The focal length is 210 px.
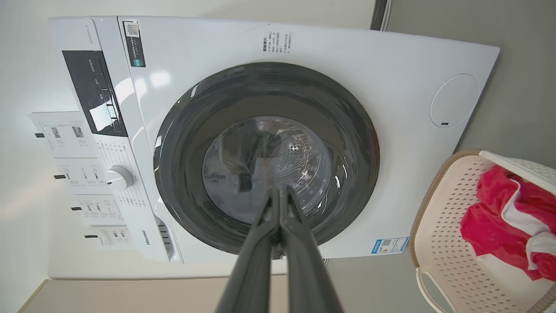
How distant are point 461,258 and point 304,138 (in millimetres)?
409

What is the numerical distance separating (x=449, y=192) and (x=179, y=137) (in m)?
0.535

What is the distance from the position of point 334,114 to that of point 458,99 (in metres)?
0.251

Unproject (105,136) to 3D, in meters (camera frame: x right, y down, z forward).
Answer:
(-0.363, -0.040, 0.446)

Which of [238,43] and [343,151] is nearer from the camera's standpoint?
[238,43]

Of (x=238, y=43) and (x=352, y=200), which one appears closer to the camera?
(x=238, y=43)

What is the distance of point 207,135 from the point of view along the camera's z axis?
0.431m

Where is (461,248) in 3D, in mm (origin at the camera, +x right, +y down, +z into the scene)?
(384, 194, 436)

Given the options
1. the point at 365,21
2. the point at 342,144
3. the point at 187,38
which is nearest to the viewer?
the point at 187,38

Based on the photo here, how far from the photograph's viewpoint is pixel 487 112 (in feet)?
1.388

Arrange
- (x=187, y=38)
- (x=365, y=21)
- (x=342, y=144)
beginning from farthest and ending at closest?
(x=365, y=21) > (x=342, y=144) > (x=187, y=38)

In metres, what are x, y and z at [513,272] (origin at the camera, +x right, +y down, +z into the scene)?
(0.441, 0.219, 0.375)

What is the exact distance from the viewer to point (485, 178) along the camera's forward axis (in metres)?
0.365

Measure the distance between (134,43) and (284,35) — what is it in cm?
25.2

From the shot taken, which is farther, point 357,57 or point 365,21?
point 365,21

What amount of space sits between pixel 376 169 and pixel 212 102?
373 mm

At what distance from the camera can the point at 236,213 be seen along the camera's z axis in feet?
1.844

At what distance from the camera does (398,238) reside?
0.632 m

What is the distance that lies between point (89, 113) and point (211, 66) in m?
0.277

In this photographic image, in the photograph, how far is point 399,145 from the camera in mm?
464

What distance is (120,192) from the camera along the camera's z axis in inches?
20.24

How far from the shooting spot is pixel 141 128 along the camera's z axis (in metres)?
0.430

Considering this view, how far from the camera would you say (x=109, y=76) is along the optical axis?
38.3 centimetres
